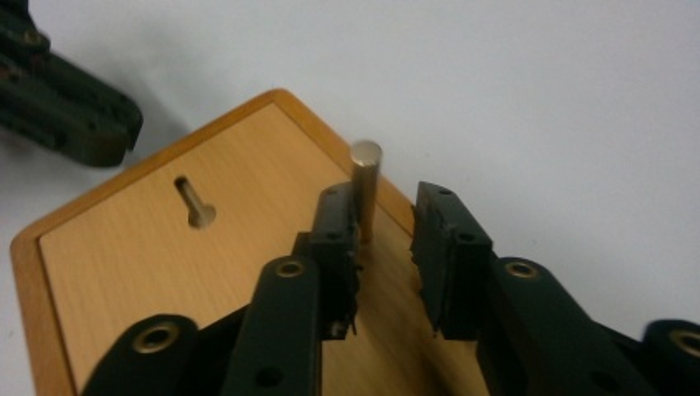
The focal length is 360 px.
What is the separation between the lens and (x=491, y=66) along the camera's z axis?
0.19 m

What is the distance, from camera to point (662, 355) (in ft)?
0.17

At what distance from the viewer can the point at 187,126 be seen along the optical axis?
188 mm

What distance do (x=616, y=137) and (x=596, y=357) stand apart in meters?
0.14

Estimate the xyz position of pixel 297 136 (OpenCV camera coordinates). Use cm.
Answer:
(-2.1, -2.5, 14.5)

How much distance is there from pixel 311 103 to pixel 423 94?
0.06m

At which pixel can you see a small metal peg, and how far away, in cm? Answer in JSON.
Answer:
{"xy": [364, 185], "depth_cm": 7.8}

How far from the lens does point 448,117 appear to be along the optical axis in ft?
0.56

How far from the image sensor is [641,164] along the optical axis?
0.15 meters

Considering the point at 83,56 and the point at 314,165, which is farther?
the point at 83,56

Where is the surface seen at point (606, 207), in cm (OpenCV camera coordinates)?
(9.9, 0.4, 13.7)

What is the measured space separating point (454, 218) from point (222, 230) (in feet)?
0.27

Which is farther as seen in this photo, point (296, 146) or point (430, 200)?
point (296, 146)

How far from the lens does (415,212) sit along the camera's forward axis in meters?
0.11

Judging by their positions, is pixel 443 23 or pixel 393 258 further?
pixel 443 23

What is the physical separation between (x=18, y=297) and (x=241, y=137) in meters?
0.09

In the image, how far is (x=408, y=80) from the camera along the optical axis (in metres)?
0.19

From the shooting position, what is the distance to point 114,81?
0.22 metres
